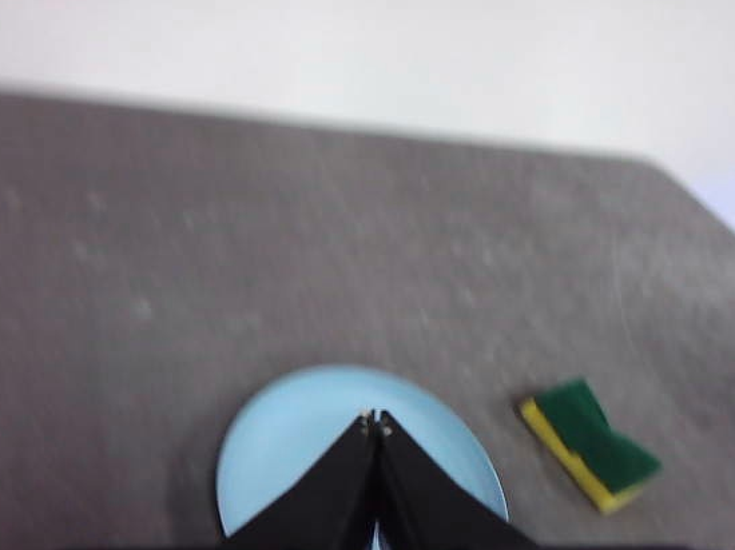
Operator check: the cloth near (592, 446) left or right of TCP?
For alignment with the cloth near (592, 446), the direction of travel is right.
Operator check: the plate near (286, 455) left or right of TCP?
For alignment with the plate near (286, 455), the direction of travel is left.
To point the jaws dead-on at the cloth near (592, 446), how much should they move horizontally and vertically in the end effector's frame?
The alignment correction needed for the cloth near (592, 446) in the tool frame is 17.7 centimeters to the right and 20.7 centimeters down.
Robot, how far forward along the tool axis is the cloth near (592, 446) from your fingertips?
Along the tool axis, the cloth near (592, 446) sits beyond the tool tip by 31.0 centimeters.
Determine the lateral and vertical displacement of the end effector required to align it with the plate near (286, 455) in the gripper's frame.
To center the plate near (286, 455) on the tool axis, the gripper moves 6.3 centimeters to the left and 18.0 centimeters down.
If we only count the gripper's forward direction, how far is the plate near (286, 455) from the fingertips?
The approach-axis offset between the TCP and the plate near (286, 455) is 25.6 centimeters.
